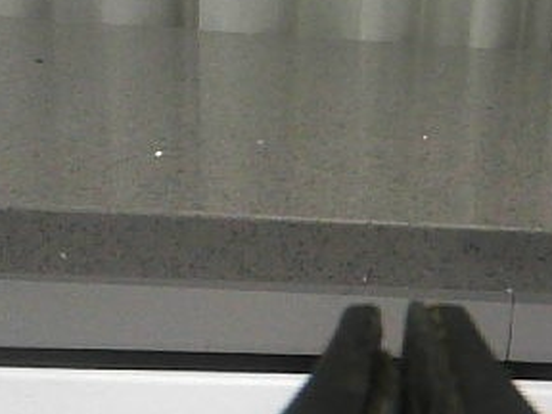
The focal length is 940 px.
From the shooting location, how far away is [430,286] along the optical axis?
0.54 metres

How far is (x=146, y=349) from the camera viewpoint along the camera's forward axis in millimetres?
573

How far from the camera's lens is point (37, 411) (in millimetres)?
524

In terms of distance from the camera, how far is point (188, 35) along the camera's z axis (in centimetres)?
109.4

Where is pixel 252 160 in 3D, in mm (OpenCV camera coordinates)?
(-16, -31, 636)

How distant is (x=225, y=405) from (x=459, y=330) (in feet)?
1.40

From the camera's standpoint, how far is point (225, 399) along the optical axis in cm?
53.4

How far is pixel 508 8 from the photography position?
43.48 inches

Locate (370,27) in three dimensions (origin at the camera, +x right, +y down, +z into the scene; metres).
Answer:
(0.113, -0.215, 1.117)

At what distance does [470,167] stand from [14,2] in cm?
70.0

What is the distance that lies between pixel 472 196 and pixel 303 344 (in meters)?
0.14

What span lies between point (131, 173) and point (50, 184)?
0.05 metres

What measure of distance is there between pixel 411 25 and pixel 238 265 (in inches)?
26.52

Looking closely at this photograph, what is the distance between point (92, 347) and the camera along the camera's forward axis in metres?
0.57

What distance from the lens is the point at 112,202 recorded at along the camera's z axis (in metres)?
0.55

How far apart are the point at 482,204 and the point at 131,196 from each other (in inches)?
8.15

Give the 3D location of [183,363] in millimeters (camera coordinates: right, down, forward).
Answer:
(-54, 92, 577)

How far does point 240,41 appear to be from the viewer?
1.07m
